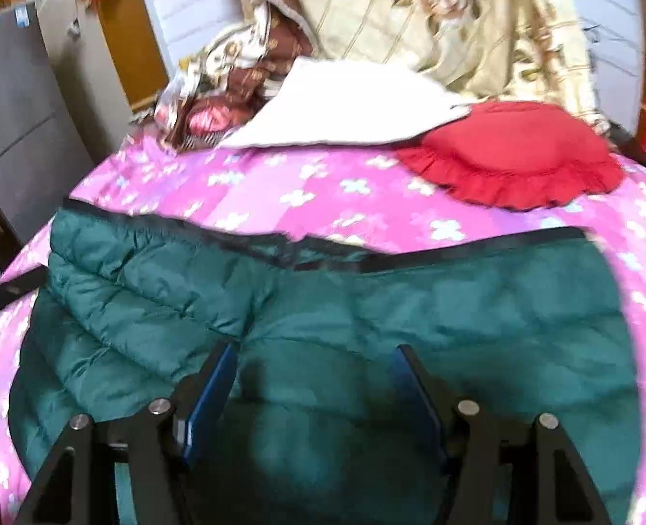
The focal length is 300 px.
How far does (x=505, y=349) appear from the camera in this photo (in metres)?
0.122

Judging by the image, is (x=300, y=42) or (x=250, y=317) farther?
(x=300, y=42)

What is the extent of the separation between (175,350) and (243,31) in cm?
89.7

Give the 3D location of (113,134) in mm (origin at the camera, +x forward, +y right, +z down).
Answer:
(1257, -1193, -751)

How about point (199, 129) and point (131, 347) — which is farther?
point (199, 129)

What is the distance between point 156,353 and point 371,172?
1.166ft

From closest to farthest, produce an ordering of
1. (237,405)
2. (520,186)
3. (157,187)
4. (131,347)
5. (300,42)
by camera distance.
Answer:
(237,405) → (131,347) → (520,186) → (157,187) → (300,42)

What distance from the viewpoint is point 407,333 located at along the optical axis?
143mm

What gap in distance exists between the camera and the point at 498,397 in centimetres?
10.3

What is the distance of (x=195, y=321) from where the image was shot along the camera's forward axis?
15.5 cm

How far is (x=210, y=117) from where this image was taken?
67.6cm

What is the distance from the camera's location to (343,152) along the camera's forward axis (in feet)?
1.503

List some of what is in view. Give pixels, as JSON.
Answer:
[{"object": "grey cabinet", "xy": [12, 126]}]

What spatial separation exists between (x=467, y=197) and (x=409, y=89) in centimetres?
27.1

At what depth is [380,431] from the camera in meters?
0.101

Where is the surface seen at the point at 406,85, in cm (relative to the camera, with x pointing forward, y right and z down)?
(46.0, 15.6, -32.8)

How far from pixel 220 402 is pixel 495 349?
127 mm

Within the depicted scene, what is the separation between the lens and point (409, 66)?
593 mm
